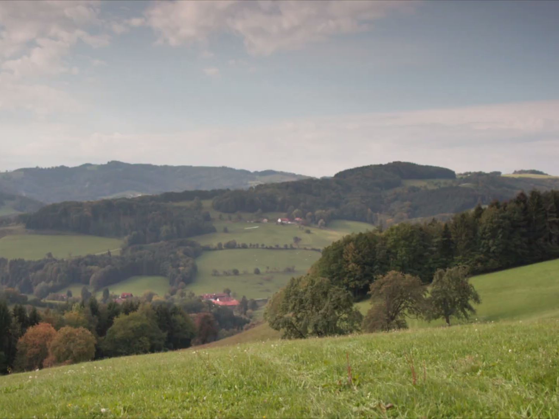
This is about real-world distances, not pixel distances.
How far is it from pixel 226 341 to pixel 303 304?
103 ft

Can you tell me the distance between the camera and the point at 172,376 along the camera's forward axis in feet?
39.6

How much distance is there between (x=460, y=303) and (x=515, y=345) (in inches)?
1559

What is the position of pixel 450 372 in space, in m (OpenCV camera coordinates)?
(3.75, 3.59, 10.36)

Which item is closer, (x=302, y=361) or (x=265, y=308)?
(x=302, y=361)

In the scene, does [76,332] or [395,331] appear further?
[76,332]

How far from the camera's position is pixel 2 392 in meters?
12.9

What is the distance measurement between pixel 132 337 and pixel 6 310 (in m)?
19.7

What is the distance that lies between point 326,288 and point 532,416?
41.2m

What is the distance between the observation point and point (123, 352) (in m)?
75.9

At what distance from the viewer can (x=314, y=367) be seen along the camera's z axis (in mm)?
11707

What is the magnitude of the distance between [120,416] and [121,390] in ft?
8.61

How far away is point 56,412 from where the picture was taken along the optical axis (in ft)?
30.0

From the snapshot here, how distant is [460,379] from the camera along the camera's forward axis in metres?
9.56

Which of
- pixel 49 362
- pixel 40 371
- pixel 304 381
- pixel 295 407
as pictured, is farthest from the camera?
pixel 49 362

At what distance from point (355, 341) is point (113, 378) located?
8533 millimetres

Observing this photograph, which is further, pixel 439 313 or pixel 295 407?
pixel 439 313

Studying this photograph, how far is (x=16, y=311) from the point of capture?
75.5 metres

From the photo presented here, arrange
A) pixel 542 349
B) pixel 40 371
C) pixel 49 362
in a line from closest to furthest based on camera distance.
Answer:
1. pixel 542 349
2. pixel 40 371
3. pixel 49 362

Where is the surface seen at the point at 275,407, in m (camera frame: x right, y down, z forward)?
(-0.08, 3.67, 8.62)

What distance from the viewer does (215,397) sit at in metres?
9.53

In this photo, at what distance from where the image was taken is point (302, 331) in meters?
46.9

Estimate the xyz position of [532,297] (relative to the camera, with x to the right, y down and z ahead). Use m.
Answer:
(31.40, 11.02, 58.89)
